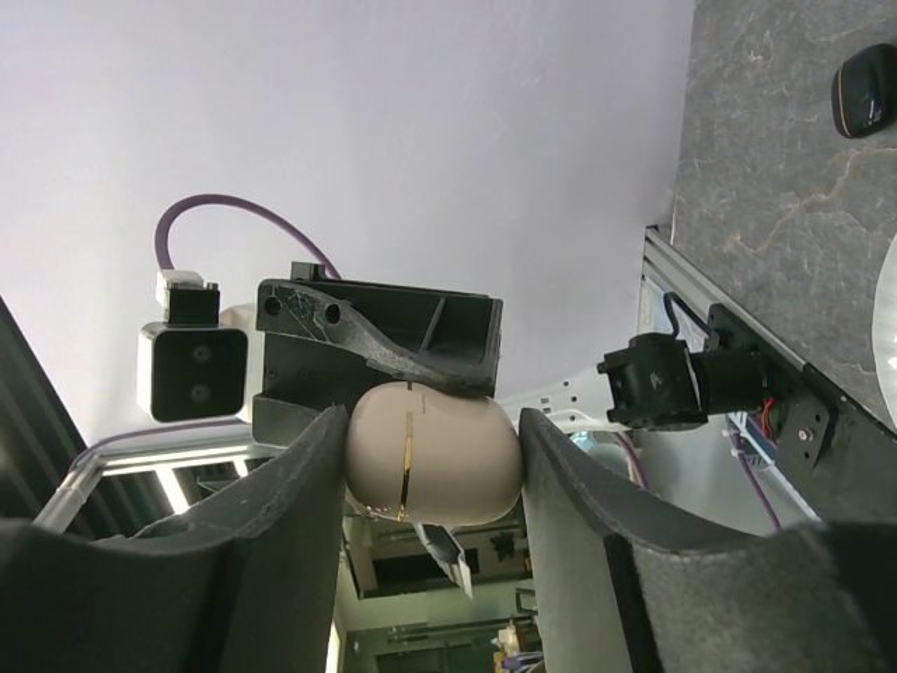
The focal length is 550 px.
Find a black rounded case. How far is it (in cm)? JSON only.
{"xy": [868, 87], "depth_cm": 34.1}
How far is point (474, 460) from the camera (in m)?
0.128
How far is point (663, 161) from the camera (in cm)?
73.0
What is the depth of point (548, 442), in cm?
11.3
